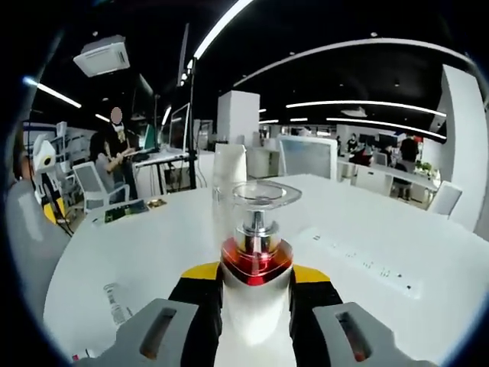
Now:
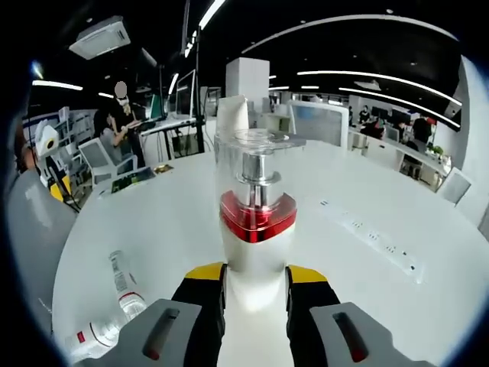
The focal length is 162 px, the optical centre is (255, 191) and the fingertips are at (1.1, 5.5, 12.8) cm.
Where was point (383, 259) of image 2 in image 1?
[378, 283]
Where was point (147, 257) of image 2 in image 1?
[144, 291]
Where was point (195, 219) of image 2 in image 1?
[190, 255]
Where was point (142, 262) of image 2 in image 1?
[138, 295]
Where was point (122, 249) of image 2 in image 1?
[118, 281]
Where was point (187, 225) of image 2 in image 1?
[182, 261]
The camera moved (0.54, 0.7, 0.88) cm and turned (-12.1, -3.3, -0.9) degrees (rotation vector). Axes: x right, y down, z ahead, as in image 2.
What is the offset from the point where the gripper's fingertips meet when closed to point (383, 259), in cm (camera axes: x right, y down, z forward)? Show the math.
Match in image 1: (378, 283)
Lens distortion: too large to triangulate
Depth ≈ 17.8 cm
Right of the camera ≈ 20.4 cm
Down from the camera ≈ 10.8 cm
From the fingertips = (right, down, depth) - fingertips = (20.4, 10.8, 17.8) - (1.1, 5.5, 12.8) = (19.3, 5.3, 5.0) cm
If I closed now, would that point be between the fingertips? no
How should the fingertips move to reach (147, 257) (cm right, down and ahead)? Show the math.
Match in image 1: (144, 291)
Lens distortion: too large to triangulate
Depth ≈ 18.3 cm
Right of the camera ≈ -15.6 cm
Down from the camera ≈ 9.6 cm
From the fingertips = (right, down, depth) - fingertips = (-15.6, 9.6, 18.3) - (1.1, 5.5, 12.8) = (-16.7, 4.1, 5.5) cm
If I closed now, would that point be between the fingertips? no
